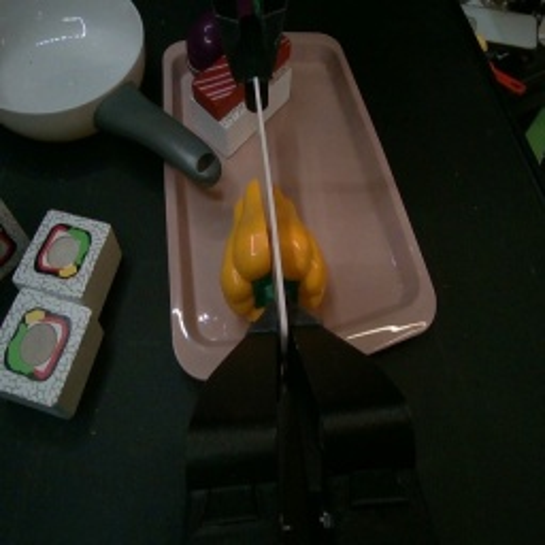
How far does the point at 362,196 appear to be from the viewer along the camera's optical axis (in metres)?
0.23

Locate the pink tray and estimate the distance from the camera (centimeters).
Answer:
[360, 192], 22.6 centimeters

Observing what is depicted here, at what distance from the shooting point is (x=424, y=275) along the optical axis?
7.71 inches

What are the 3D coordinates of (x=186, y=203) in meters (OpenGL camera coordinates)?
(-0.055, 0.034, -0.211)

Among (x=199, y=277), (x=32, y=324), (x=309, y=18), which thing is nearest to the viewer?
(x=32, y=324)

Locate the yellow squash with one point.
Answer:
(271, 252)

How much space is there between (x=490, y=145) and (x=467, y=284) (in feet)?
0.33

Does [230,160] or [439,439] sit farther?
[230,160]

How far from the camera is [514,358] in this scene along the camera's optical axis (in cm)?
19.3

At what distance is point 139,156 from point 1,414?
0.13 meters

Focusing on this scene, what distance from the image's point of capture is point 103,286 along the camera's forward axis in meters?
0.18

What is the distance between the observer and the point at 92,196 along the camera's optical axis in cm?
20.9

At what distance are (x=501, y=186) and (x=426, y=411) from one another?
146mm

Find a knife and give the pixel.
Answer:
(271,192)

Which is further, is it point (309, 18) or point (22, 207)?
point (309, 18)

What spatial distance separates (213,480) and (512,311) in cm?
20.8

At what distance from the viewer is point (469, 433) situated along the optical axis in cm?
17.6

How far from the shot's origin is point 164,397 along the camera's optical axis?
6.73 inches

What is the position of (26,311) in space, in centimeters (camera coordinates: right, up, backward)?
(-11.6, -1.3, -15.6)

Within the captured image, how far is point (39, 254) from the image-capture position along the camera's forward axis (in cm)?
16.8
